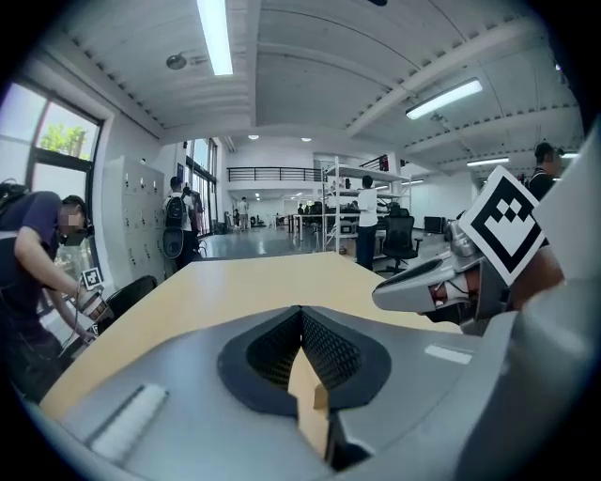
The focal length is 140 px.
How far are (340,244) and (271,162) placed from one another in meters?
3.50

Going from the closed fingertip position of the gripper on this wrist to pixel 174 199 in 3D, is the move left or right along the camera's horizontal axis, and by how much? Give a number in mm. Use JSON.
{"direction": "left", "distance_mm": 1742}

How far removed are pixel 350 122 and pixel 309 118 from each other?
0.78 metres

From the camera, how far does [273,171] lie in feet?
14.26

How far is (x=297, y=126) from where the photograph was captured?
2.14 meters

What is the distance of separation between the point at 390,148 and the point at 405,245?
95.86 inches

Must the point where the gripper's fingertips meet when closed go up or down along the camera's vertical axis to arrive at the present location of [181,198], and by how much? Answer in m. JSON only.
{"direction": "up", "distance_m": 0.633}

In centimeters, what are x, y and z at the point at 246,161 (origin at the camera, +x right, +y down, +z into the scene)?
(-172.7, -254.4, 411.9)

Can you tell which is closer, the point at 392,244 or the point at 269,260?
the point at 269,260

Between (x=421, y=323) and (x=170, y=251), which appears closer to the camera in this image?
(x=421, y=323)

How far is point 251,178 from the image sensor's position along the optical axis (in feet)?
14.20

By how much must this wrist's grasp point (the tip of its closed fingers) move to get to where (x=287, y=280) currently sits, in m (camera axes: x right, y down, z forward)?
(-0.056, 0.116, 0.454)

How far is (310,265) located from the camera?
2.376ft

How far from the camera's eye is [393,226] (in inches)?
75.86

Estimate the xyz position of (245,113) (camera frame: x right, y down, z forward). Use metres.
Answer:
(-0.879, -2.053, 1.771)

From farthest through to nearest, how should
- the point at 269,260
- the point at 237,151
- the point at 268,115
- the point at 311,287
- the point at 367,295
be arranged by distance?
the point at 237,151 > the point at 268,115 > the point at 269,260 > the point at 311,287 > the point at 367,295

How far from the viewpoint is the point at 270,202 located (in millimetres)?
4909

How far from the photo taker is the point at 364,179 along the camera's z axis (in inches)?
75.82

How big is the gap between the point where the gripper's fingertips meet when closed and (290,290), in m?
0.40

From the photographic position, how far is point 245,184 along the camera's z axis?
13.987ft

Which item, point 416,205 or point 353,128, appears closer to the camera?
point 353,128

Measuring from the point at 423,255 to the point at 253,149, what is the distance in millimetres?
5667

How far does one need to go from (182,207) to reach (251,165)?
3198 mm

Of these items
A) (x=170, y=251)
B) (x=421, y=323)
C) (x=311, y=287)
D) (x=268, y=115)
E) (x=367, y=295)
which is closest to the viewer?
(x=421, y=323)

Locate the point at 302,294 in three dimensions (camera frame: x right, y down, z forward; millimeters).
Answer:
(11, 187, 459)

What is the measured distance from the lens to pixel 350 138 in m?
2.43

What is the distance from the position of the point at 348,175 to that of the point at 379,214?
3.056 ft
